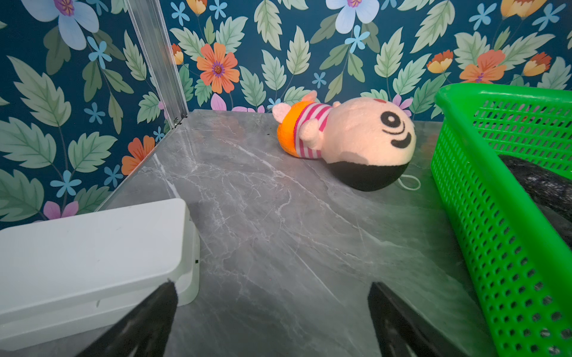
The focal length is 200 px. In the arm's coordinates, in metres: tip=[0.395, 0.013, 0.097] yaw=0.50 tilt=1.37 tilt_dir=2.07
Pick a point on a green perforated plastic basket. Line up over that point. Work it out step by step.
Green perforated plastic basket: at (499, 119)
Spot straight below the gripper: (276, 347)
Error right in the picture ≈ 0.296 m
Error up in the picture ≈ 0.208 m
Picture right, in the arm's axes = (cos(yaw), sin(yaw)) = (cos(0.50), sin(0.50)) = (0.878, 0.479)
Picture up, in the arm's axes = (-sin(yaw), cos(yaw)) = (-0.479, 0.878)
Move = error right × picture right + error up × picture up = 0.296 × (0.878, 0.479) + 0.208 × (-0.479, 0.878) = (0.160, 0.324) m
Goal = tip + move = (0.395, 0.013) + (0.160, 0.324) = (0.555, 0.337) m
Distance to move = √(0.160² + 0.324²) = 0.361 m
Lined up to begin with (within 0.02 m)? 0.361 ≥ 0.02, so no
